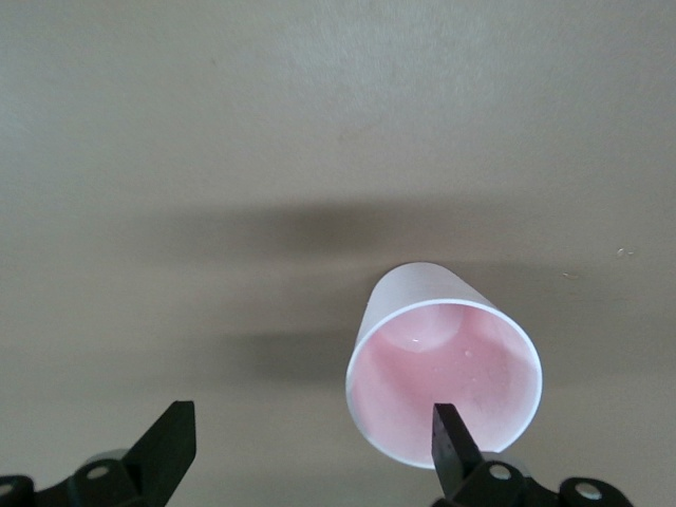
1. Let me know the depth of pixel column 402, row 282. Measure in meters. Number only.
0.192
2. Let me know the depth of pixel column 429, row 323. Measure in meters. Number only.
0.235
3. Let me know the depth of pixel column 174, row 457. Measure in meters. Number only.
0.133
4. Let me know the depth of pixel column 608, row 73. Measure in meters. Number only.
0.198
5. Let me know the depth of pixel column 250, row 368. Measure in meters. Number only.
0.253
